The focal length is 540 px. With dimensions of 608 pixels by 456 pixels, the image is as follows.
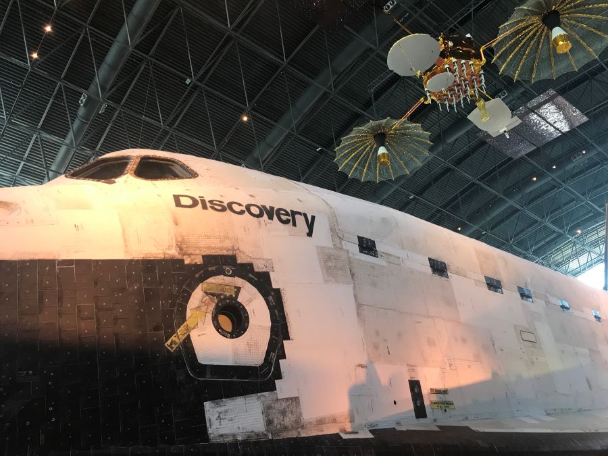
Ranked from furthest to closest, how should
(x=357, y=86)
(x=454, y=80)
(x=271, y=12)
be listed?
(x=357, y=86), (x=271, y=12), (x=454, y=80)

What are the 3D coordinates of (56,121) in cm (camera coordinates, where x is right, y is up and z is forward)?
(-801, 345, 1745)

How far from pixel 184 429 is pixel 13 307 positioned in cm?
146

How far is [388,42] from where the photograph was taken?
16266mm

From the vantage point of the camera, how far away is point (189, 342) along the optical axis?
418cm

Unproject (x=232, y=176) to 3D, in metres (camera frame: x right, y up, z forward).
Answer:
(-0.79, 0.57, 5.95)

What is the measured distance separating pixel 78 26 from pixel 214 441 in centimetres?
1408

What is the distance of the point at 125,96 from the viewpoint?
1662 centimetres

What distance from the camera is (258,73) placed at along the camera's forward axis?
1686 cm

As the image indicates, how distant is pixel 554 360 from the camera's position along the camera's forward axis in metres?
7.93

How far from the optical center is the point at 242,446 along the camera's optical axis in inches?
153

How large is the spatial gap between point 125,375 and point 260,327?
118cm

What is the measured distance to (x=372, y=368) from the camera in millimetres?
5125

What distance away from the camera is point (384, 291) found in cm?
581

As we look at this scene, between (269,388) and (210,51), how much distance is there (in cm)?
1347

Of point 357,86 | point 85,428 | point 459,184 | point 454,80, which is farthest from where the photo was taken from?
point 459,184

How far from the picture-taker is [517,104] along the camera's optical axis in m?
19.5

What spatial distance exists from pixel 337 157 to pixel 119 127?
25.1ft

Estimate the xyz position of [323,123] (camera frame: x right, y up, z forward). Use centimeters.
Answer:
(68, 370, 1908)

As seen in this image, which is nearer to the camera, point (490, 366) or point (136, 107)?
point (490, 366)

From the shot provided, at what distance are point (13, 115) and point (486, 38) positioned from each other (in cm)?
1471

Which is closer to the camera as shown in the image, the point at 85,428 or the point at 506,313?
the point at 85,428

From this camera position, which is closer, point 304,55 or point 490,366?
point 490,366
